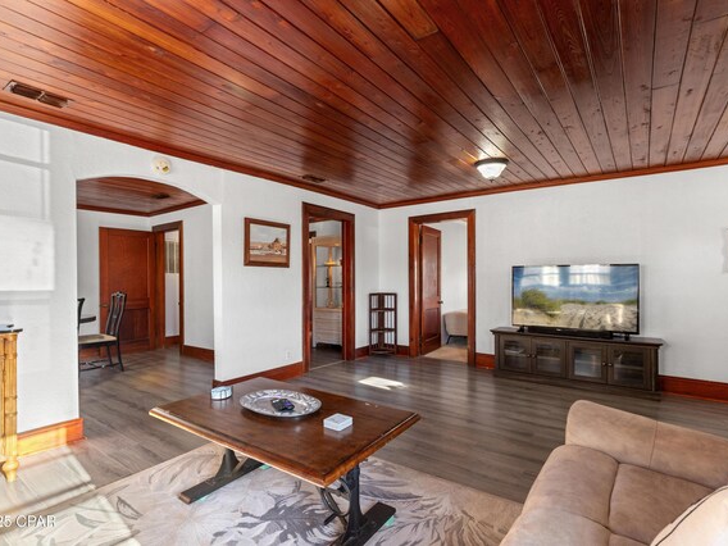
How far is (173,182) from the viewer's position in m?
3.85

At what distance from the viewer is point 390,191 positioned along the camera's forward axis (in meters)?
5.55

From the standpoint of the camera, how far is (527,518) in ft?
4.27

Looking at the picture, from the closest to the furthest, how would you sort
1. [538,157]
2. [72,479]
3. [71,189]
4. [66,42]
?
[66,42] → [72,479] → [71,189] → [538,157]

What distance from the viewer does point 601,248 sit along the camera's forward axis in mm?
4685

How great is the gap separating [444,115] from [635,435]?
2.31 meters

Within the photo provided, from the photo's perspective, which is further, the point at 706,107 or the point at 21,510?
the point at 706,107

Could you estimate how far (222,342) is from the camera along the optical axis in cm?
429

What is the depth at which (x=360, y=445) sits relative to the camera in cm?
180

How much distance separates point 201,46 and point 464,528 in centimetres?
281

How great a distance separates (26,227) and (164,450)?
188 centimetres

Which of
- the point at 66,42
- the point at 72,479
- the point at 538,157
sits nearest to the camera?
the point at 66,42

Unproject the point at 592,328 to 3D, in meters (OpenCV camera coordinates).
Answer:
(2.62, 0.64, 4.45)

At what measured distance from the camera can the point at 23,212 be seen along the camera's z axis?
114 inches

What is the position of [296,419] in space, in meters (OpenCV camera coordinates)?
(-0.36, 0.78, 2.12)

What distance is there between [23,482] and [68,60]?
2.53 metres

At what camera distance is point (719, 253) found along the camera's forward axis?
4015 mm

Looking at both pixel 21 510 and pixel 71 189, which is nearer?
pixel 21 510

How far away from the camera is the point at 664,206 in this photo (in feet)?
14.1

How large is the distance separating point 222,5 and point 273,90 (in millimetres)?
802

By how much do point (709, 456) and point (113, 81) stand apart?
3620 millimetres

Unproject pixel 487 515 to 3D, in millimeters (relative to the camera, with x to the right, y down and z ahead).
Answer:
(654, 1282, 2071)

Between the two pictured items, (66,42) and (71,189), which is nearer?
(66,42)
